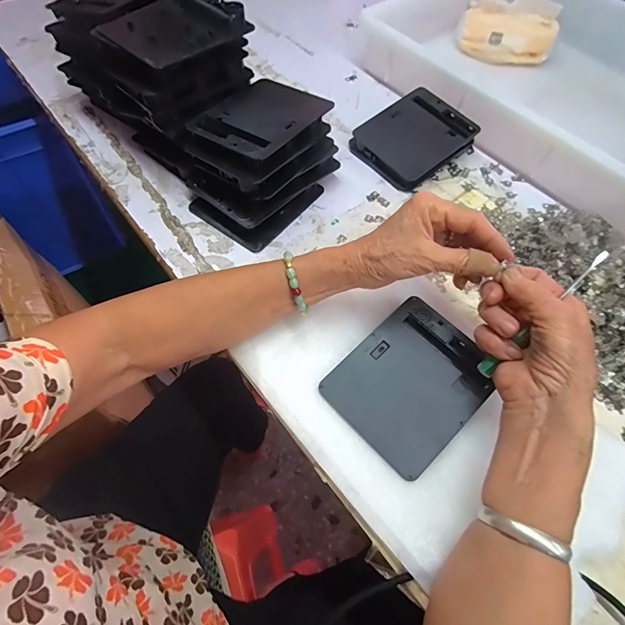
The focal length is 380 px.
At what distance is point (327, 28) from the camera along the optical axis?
0.698m

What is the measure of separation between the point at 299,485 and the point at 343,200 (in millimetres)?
808

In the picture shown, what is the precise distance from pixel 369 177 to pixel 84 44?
1.196 feet

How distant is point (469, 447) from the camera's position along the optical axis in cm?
31.8

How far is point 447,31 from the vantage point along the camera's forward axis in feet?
2.158

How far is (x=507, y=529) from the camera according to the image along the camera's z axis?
24.5cm

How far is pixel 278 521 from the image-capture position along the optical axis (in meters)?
0.986

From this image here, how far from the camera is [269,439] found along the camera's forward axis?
3.353 ft

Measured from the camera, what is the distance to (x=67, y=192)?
0.757 metres

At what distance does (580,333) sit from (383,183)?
0.312 meters

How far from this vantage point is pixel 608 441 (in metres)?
0.337

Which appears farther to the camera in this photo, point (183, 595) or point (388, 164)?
point (388, 164)

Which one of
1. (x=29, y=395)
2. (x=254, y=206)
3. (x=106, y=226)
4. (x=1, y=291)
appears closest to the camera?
(x=29, y=395)

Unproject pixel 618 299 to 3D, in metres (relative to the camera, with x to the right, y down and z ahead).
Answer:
(0.323, -0.014, 0.404)

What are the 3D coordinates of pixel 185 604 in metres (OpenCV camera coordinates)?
(-0.122, 0.280, 0.365)

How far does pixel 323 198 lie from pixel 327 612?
0.496 m

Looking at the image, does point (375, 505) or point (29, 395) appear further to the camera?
point (375, 505)

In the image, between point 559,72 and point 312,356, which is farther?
point 559,72

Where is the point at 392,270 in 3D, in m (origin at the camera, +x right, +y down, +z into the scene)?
(0.065, -0.034, 0.312)

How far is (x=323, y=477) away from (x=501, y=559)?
0.447 feet

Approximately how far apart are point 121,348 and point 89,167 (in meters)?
0.310

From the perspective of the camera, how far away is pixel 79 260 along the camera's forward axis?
0.869m

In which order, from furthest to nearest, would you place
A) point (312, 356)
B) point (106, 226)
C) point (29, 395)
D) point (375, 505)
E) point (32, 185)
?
point (106, 226), point (32, 185), point (312, 356), point (375, 505), point (29, 395)
